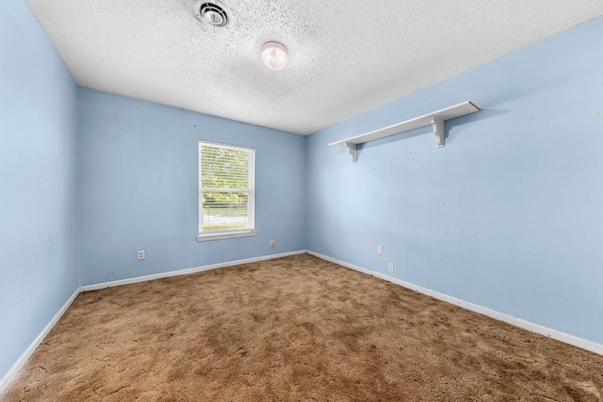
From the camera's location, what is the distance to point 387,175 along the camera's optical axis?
3070 mm

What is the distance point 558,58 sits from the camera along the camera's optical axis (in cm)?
181

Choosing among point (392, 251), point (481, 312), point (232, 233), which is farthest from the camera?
point (232, 233)

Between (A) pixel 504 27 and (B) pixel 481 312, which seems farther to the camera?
(B) pixel 481 312

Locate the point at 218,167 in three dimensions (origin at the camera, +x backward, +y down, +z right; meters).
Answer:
(-3.68, -0.56, -1.37)

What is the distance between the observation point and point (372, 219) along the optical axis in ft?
10.8

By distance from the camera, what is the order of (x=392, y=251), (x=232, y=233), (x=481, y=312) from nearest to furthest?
(x=481, y=312), (x=392, y=251), (x=232, y=233)

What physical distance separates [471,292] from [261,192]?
325 centimetres

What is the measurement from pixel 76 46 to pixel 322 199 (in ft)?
11.6

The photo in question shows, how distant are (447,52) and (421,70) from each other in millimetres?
282

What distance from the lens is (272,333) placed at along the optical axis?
6.11 ft

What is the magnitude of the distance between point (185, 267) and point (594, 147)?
14.7 feet

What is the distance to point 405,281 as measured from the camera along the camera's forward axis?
284 centimetres

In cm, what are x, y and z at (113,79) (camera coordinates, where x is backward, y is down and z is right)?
(-253, -137, -212)

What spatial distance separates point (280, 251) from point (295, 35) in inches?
134

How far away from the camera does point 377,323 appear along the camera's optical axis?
2026 millimetres

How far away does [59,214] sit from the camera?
216 cm

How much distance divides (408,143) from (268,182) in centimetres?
242

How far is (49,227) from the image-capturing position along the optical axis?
193 centimetres

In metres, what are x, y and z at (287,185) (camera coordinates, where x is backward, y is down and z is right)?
(-4.42, -0.31, -0.27)

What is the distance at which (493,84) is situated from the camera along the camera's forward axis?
2.14 meters

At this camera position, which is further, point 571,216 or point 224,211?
point 224,211

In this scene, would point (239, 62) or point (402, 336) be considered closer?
point (402, 336)
